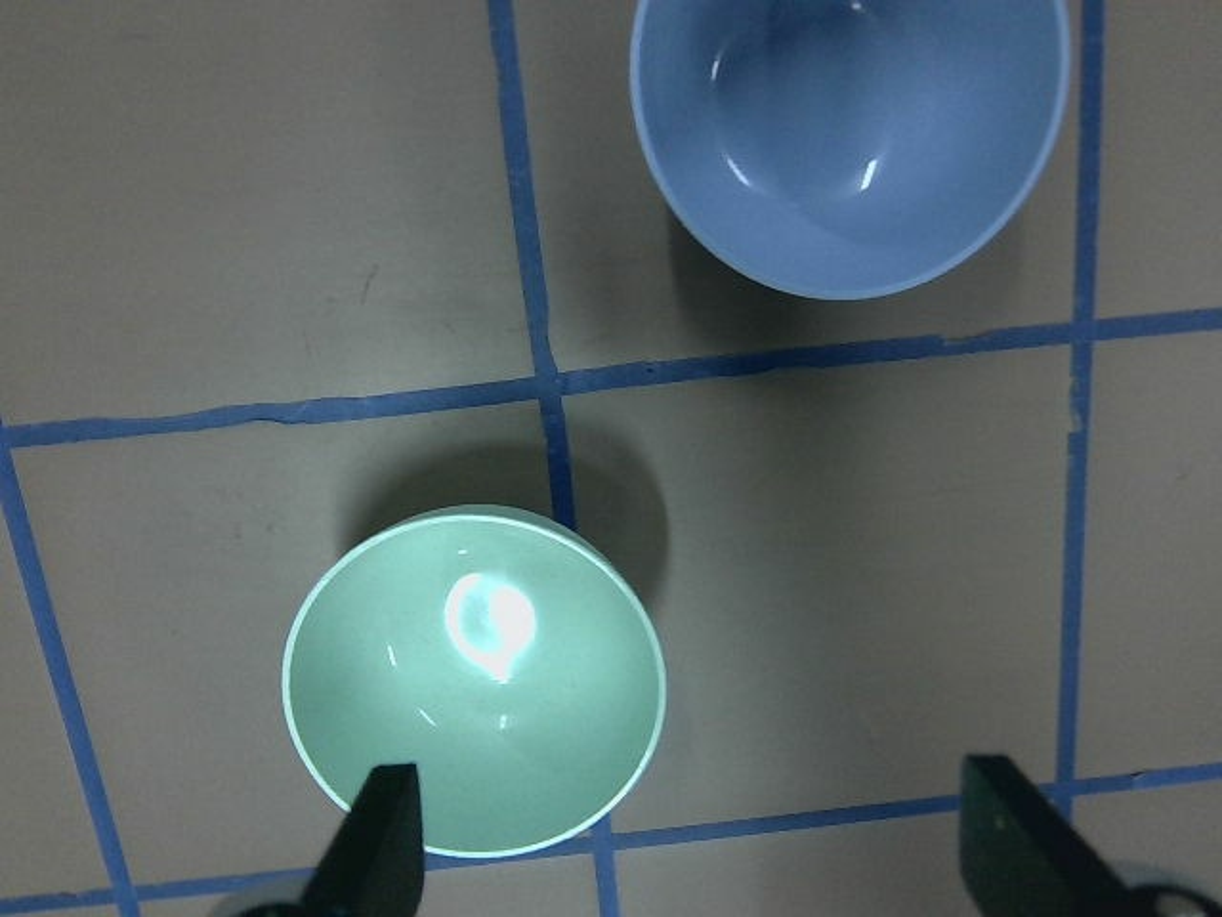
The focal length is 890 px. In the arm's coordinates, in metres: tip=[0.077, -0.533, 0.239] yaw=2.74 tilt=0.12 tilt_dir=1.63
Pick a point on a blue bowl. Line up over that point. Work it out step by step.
Blue bowl: pixel (842, 144)
Spot straight below the gripper: (617, 469)
Gap right in the picture ≈ 0.093 m
Gap up in the picture ≈ 0.136 m
Picture right, in the arm's axes = (cos(yaw), sin(yaw)) = (cos(2.74), sin(2.74)) = (-0.920, 0.391)
Picture up, in the arm's axes = (-sin(yaw), cos(yaw)) = (-0.391, -0.920)
Move = gap right × picture right + gap up × picture up = 0.093 × (-0.920, 0.391) + 0.136 × (-0.391, -0.920) = (-0.139, -0.089) m
New position = tip + move = (0.077, -0.533) + (-0.139, -0.089) = (-0.062, -0.622) m
Distance to move = √((-0.139)² + (-0.089)²) = 0.165 m
Lined up to begin with (within 0.02 m)? 0.165 ≥ 0.02, so no
